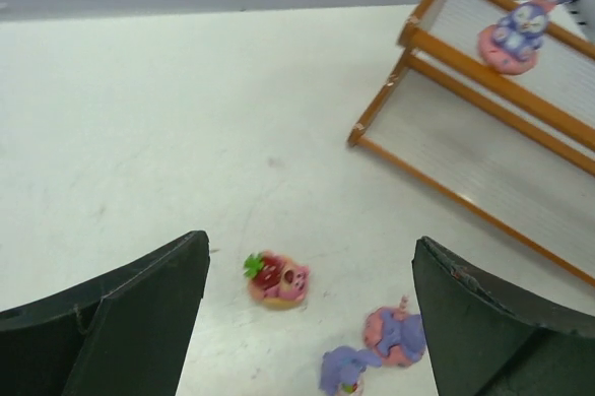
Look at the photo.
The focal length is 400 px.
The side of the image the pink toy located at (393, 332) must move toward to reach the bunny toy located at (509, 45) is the right.
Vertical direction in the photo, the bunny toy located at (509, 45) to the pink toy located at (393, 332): down.
